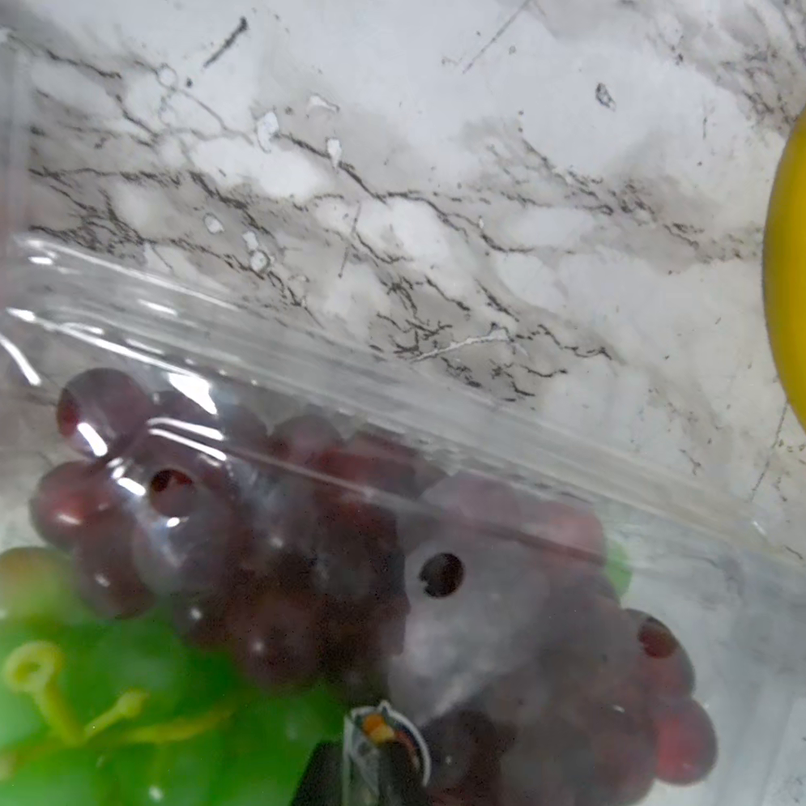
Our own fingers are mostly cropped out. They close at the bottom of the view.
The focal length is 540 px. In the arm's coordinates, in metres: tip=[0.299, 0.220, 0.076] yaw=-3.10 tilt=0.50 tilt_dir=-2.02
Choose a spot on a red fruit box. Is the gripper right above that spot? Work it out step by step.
Red fruit box: pixel (237, 549)
Going straight down, the gripper lands at: (364, 779)
Gap right in the picture ≈ -0.021 m
Gap up in the picture ≈ 0.038 m
Picture right, in the arm's axes = (cos(yaw), sin(yaw)) = (cos(-3.10), sin(-3.10)) = (-0.999, -0.042)
Picture up, in the arm's axes = (-sin(yaw), cos(yaw)) = (0.042, -0.999)
Move = gap right × picture right + gap up × picture up = -0.021 × (-0.999, -0.042) + 0.038 × (0.042, -0.999) = (0.023, -0.037) m
Goal = tip + move = (0.299, 0.220) + (0.023, -0.037) = (0.322, 0.183) m
Distance to move = √(0.023² + (-0.037)²) = 0.044 m
Lined up (within 0.02 m)? 0.044 ≥ 0.02, so no
